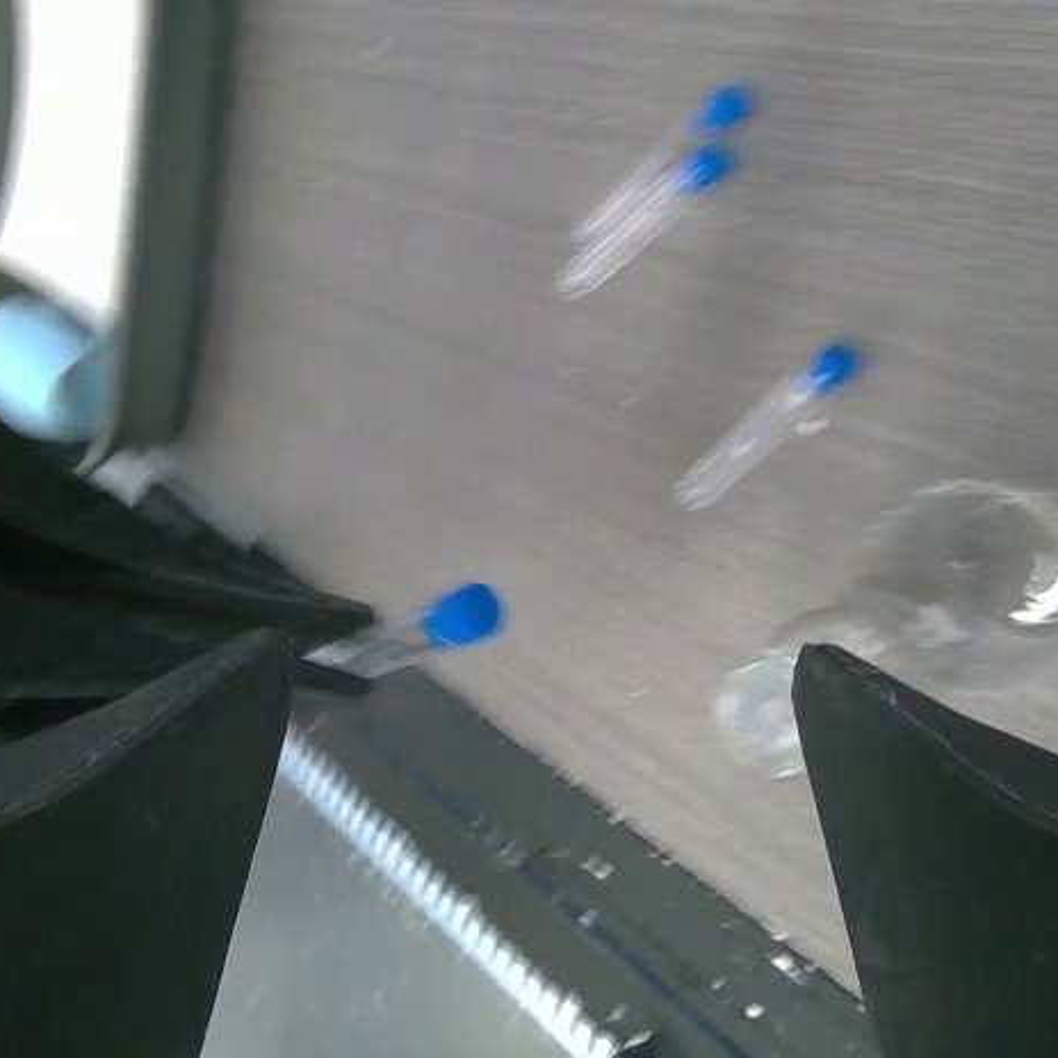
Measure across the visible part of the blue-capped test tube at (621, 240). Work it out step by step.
Real size ≈ 8.9 cm
Edges: (562, 293), (724, 149)
Size in the image = √((724 - 562)² + (293 - 149)²) = 217 px
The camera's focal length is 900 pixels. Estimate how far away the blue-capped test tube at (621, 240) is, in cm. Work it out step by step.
Distance = focal length × real size / size in the image = 900 × 8.9 / 217 = 36.9 cm
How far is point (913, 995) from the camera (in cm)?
10.0
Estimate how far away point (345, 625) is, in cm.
22.4
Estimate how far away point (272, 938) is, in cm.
59.5
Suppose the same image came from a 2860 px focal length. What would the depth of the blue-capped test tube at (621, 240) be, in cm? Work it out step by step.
Distance = focal length × real size / size in the image = 2860 × 8.9 / 217 = 117.3 cm
